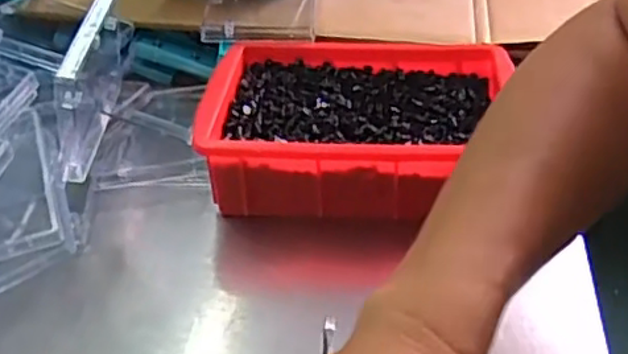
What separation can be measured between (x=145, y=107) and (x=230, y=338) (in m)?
0.238

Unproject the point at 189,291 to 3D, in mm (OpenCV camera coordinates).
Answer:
(-70, 64, 433)

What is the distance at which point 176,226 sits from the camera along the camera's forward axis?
0.484 meters

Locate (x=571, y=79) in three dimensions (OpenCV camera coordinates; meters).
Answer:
(0.117, -0.044, 0.330)

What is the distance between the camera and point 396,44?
0.536 meters

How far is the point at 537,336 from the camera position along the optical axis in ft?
1.290

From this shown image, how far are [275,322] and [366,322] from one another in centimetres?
14.6

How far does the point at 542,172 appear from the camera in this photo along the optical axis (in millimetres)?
303

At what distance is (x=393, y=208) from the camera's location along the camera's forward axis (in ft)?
1.525

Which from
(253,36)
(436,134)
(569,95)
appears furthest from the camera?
(253,36)

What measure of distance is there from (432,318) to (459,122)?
0.808ft

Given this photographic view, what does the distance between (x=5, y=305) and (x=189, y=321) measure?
11.6 cm

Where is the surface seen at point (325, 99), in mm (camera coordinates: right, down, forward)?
(9, -54, 512)

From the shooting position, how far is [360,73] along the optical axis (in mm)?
531

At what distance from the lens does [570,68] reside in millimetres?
334

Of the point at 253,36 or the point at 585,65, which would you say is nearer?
the point at 585,65

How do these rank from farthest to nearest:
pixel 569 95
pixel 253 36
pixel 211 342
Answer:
pixel 253 36
pixel 211 342
pixel 569 95

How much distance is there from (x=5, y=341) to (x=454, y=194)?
0.879 ft

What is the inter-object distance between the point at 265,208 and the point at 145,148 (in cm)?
12.1

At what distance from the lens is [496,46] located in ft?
1.717

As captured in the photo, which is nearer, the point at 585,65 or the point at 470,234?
the point at 470,234

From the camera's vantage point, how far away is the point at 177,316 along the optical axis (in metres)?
0.420

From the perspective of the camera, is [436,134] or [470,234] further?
[436,134]
